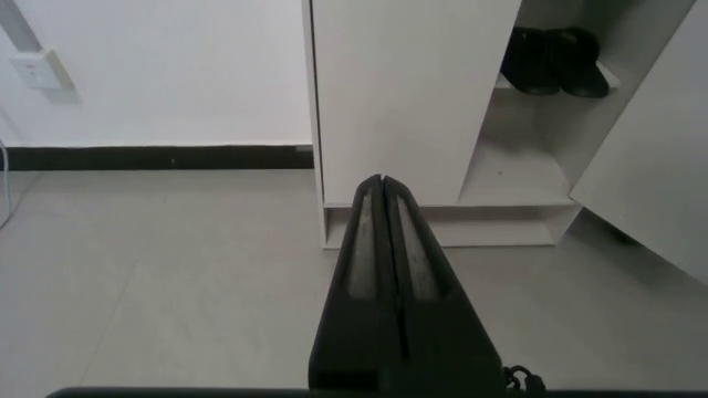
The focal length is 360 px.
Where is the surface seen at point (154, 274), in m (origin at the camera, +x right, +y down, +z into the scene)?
(-0.363, 0.136, 0.674)

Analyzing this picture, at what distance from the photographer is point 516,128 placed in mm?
770

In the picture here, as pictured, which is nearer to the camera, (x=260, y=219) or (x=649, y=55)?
(x=649, y=55)

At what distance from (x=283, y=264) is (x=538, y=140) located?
570 mm

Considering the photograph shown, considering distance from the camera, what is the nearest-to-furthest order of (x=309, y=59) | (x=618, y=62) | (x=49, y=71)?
(x=309, y=59) → (x=618, y=62) → (x=49, y=71)

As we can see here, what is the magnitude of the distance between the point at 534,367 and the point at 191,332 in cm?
55.9

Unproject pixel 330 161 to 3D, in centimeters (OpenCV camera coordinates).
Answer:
(-2.9, -5.8, 53.4)

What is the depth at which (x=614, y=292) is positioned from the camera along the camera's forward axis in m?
0.66

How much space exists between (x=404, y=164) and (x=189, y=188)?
519 mm

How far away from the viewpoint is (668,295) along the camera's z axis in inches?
25.80

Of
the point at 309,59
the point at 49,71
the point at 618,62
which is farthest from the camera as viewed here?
the point at 49,71

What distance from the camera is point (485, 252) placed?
0.71 metres

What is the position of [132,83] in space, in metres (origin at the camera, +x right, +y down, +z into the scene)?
(-0.427, -0.232, 0.712)

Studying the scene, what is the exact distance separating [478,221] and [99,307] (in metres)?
0.71

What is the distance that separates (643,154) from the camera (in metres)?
0.51

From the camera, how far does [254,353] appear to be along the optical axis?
582 millimetres

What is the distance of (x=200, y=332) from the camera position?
603 mm

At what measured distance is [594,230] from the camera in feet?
2.47

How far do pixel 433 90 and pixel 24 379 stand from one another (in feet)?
2.42

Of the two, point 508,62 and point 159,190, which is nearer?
point 508,62

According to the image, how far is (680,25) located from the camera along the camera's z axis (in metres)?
0.43

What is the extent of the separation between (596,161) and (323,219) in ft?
1.48

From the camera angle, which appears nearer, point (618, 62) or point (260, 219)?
point (618, 62)
